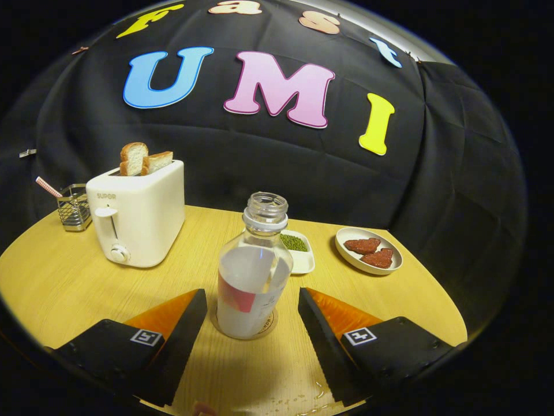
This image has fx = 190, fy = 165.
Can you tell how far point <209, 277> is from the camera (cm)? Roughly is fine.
It's about 27 cm away.
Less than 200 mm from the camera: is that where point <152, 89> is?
No
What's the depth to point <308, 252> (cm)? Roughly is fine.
Roughly 38 cm.
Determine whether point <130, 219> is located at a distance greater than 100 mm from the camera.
Yes
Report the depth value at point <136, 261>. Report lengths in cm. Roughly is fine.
22 cm, roughly.
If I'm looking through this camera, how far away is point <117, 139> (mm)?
It's 418 mm away.
